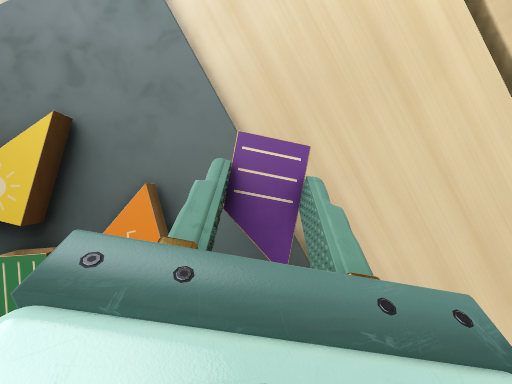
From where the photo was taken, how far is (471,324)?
0.062 m

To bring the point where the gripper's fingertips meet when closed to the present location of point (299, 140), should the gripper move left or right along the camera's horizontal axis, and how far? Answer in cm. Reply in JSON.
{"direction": "right", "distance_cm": 3.6}

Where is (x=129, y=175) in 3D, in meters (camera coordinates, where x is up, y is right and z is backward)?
(0.015, -0.113, -0.223)

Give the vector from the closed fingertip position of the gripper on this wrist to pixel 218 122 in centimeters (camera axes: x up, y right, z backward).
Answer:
(5.8, -4.0, -7.6)

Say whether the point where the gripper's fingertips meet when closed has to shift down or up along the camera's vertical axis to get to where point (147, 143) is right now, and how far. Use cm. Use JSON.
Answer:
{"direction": "up", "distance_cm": 3.7}

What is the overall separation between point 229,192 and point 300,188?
0.140ft

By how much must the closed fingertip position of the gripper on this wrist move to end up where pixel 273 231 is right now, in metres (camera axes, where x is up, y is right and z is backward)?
(-0.030, 0.004, 0.003)

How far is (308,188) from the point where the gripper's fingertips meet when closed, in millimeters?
27

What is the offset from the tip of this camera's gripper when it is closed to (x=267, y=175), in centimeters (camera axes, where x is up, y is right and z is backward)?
(0.4, 0.1, 0.4)

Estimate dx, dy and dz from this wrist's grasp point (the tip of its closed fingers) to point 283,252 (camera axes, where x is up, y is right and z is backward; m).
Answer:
(-0.043, 0.011, 0.003)

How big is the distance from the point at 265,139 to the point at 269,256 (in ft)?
0.230

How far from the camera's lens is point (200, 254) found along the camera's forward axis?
6.4cm

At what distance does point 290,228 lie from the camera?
15.0 centimetres

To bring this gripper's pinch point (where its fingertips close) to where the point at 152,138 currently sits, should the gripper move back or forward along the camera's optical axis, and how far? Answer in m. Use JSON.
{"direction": "forward", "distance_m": 0.071}

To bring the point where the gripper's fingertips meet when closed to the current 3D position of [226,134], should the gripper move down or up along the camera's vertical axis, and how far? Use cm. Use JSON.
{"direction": "up", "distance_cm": 4.7}

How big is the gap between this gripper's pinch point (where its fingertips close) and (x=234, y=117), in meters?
0.110

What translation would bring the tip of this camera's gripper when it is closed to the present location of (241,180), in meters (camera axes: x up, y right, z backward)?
(0.001, -0.015, 0.005)

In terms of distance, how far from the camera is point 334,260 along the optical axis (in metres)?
0.091

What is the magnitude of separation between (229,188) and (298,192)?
4.2 centimetres

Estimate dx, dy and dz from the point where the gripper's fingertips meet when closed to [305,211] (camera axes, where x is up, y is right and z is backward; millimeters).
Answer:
(-17, 21, 16)
